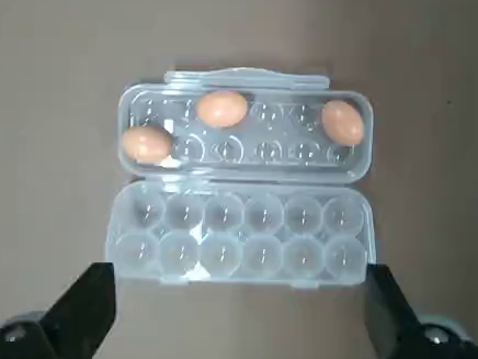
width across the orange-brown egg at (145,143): 0.054 metres
